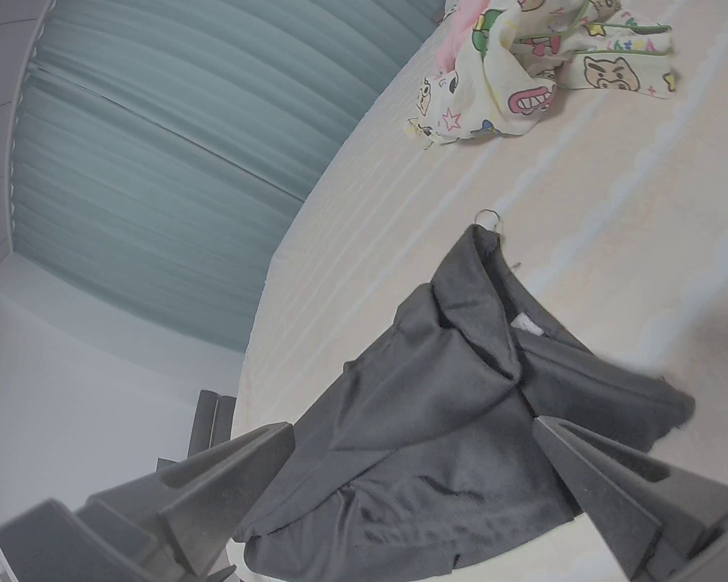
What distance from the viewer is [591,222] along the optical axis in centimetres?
11.9

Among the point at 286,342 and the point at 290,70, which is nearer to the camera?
the point at 286,342

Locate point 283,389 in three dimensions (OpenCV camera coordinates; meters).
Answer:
(-0.154, 0.181, 0.467)

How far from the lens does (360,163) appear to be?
2.182ft

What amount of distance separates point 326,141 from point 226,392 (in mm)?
2116

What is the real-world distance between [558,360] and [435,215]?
0.657 ft

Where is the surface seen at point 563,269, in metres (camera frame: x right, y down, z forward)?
(0.118, -0.014, 0.128)

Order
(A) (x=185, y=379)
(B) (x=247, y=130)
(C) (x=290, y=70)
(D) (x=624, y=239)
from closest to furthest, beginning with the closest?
(D) (x=624, y=239)
(C) (x=290, y=70)
(B) (x=247, y=130)
(A) (x=185, y=379)

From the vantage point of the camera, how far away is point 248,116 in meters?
1.286

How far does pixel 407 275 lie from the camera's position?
26.9 centimetres

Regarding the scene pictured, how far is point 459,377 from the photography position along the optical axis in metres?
0.126

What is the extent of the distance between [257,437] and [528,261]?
175mm

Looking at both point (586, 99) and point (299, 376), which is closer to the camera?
point (586, 99)

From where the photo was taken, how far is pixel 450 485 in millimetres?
121

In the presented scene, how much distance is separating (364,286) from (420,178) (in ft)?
0.543

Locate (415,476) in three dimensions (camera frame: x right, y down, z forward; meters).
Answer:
(0.029, 0.118, 0.142)

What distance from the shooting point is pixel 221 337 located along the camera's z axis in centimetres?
228.5

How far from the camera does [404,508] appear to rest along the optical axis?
0.429 feet

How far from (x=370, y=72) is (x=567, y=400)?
167.3cm

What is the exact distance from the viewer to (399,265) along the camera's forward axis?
290mm

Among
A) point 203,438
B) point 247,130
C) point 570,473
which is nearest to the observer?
point 570,473

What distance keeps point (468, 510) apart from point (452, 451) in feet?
0.112

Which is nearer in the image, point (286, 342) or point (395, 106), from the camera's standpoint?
point (286, 342)
